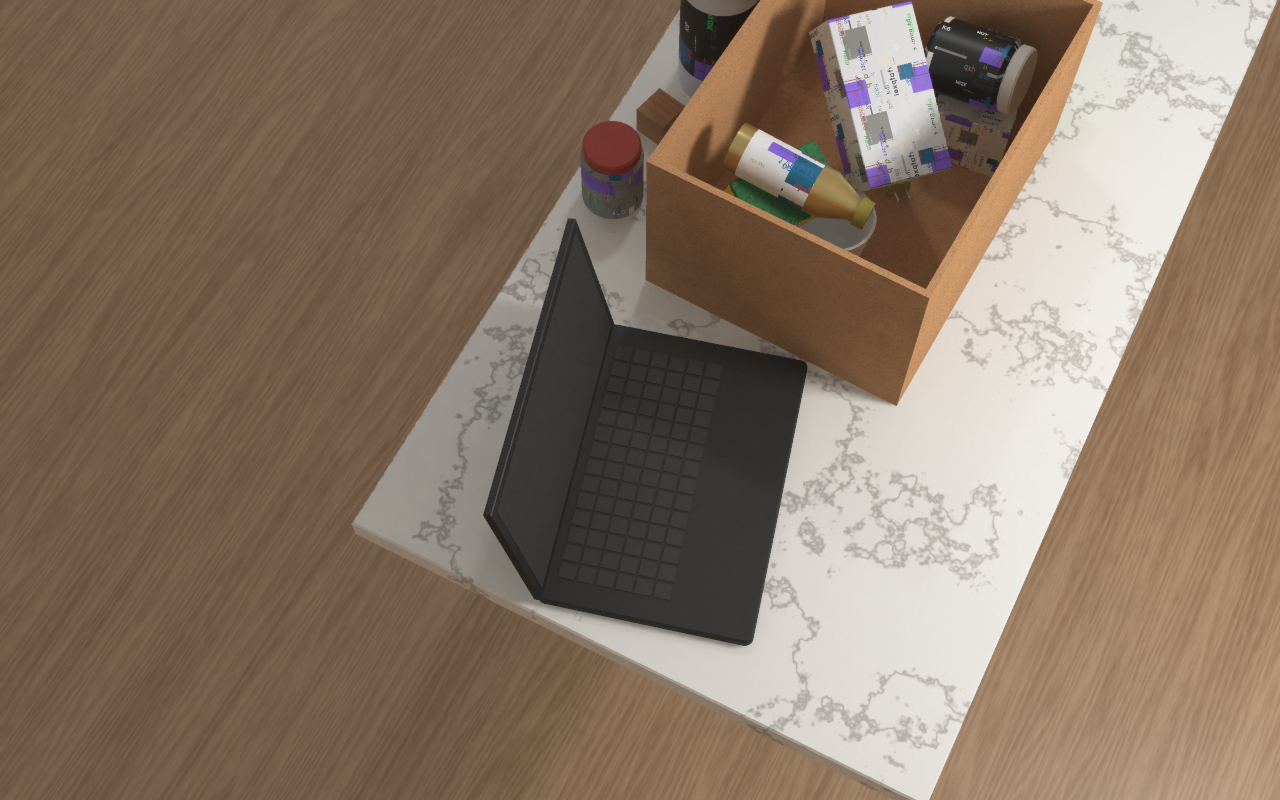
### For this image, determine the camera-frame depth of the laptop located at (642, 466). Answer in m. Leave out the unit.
1.70

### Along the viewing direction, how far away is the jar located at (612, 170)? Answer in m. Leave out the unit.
1.76

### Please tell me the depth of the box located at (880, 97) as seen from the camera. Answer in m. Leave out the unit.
1.71

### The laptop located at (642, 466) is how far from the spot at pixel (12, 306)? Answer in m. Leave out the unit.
1.26

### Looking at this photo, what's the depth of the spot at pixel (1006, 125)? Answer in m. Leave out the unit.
1.80

